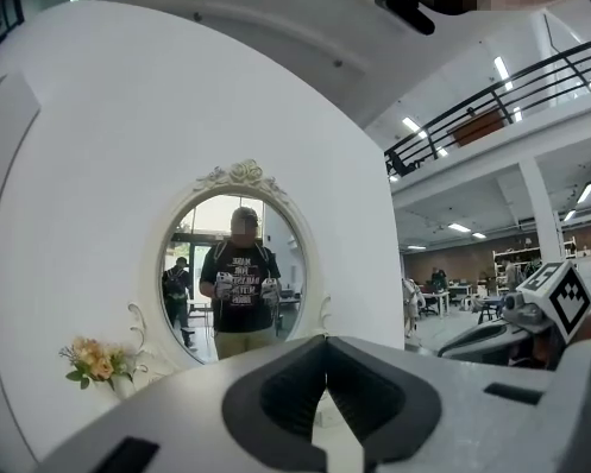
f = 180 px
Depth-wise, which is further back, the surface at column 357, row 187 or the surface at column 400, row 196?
surface at column 400, row 196
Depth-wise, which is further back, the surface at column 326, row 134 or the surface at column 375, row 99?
surface at column 375, row 99
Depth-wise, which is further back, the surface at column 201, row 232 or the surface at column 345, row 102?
surface at column 345, row 102
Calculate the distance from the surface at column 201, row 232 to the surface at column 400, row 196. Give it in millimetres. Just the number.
3424
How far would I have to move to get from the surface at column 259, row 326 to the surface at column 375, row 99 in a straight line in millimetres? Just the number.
5041
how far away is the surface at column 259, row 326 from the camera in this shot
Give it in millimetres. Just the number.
529
